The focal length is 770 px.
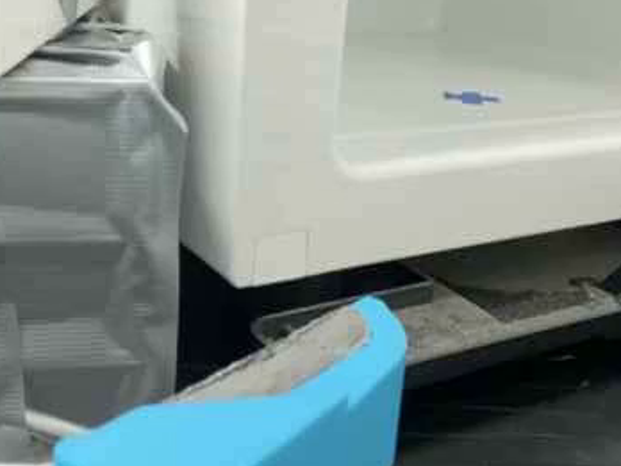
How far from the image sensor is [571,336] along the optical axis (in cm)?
26.9

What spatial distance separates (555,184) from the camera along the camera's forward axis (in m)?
0.281

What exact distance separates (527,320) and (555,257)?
0.196 ft

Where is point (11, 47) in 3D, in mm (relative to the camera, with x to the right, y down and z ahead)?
(-67, -42, 172)

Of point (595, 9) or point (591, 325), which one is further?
point (595, 9)

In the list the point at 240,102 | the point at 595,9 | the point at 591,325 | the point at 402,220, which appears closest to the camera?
the point at 240,102

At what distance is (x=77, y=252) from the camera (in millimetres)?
188

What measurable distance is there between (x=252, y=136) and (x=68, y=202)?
57 mm

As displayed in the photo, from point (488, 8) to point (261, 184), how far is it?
13.14 inches

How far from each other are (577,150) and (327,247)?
4.07 inches

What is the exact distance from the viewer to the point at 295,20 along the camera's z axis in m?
0.209

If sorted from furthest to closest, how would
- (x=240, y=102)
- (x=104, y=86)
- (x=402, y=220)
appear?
(x=402, y=220), (x=240, y=102), (x=104, y=86)

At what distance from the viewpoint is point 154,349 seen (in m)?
0.202

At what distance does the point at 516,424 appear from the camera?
0.245 meters

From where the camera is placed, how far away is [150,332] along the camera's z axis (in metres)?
0.200

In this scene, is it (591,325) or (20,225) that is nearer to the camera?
(20,225)

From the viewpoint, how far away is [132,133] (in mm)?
179

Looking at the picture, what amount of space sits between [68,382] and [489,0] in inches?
15.55

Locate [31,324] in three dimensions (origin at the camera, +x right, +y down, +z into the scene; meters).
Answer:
(-0.070, 0.023, 0.193)

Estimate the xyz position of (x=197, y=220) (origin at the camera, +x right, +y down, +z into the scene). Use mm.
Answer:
(-35, -4, 236)

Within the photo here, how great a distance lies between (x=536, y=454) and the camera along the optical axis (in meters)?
0.233

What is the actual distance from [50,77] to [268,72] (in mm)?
62

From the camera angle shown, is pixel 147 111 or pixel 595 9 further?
pixel 595 9
